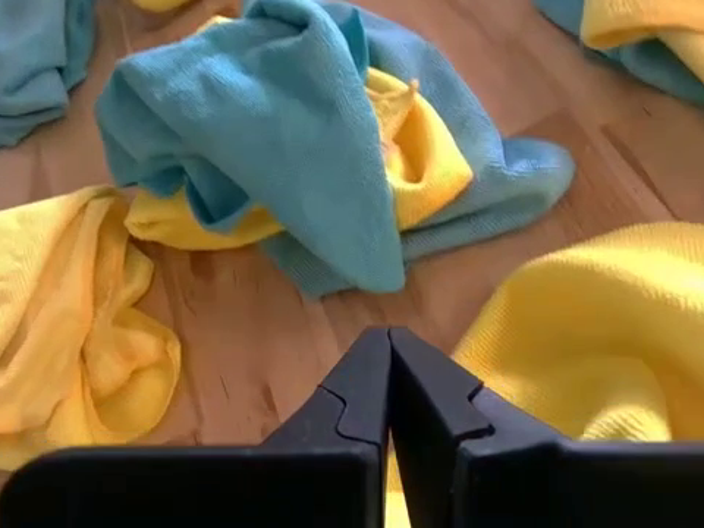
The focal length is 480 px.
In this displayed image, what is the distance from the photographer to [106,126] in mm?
289

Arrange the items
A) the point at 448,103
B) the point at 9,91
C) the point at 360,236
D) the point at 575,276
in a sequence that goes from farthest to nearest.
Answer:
the point at 9,91
the point at 448,103
the point at 360,236
the point at 575,276

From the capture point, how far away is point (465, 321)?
24.0 centimetres

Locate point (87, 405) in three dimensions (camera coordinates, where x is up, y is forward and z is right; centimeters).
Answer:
(-7.9, 26.1, -14.7)

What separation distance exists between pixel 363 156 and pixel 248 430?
0.157 meters

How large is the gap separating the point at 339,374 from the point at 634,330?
0.153 metres

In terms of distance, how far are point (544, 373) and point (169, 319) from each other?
22.1 cm

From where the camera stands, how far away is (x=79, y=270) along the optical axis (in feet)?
0.905

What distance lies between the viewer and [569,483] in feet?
0.118

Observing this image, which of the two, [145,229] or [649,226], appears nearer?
[649,226]

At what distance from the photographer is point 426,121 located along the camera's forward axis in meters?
0.235

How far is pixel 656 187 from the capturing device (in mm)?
232

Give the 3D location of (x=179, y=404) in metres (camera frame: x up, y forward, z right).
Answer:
(-0.082, 0.276, -0.101)

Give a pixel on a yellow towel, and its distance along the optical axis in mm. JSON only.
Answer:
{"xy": [631, 338], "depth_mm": 188}

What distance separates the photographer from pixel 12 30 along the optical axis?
393 millimetres

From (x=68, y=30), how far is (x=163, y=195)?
0.263 metres

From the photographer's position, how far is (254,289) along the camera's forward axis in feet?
0.943

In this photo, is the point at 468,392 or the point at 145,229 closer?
the point at 468,392
